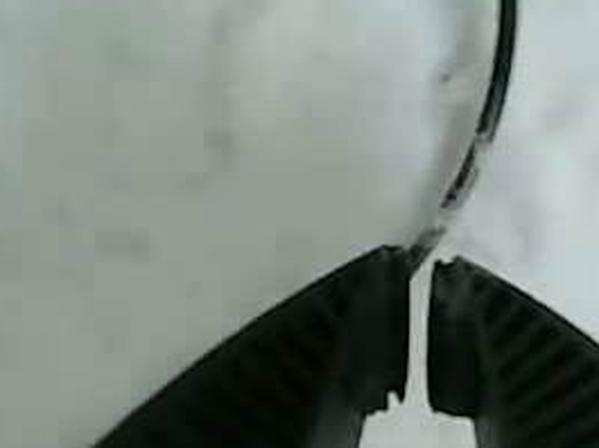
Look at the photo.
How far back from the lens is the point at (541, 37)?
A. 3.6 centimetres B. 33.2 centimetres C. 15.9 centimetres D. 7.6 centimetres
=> C
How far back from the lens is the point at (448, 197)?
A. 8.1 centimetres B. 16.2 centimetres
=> B
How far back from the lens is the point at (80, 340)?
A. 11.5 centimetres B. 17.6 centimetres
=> B
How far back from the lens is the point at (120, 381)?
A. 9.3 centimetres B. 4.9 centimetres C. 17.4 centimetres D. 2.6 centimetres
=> C
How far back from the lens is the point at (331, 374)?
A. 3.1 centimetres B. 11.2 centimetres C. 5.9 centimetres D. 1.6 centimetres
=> B
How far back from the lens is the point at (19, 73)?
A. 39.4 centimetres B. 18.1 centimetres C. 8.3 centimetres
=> B
